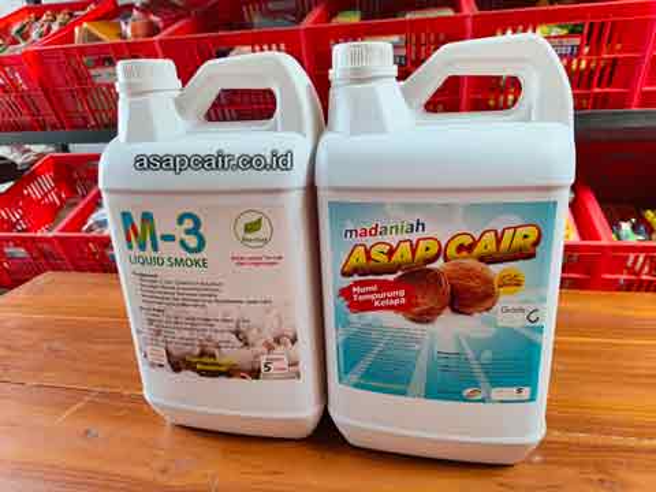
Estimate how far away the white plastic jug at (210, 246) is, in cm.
39.2
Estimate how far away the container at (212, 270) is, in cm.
39.2
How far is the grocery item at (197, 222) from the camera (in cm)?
39.2
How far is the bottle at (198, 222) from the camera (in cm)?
39.2
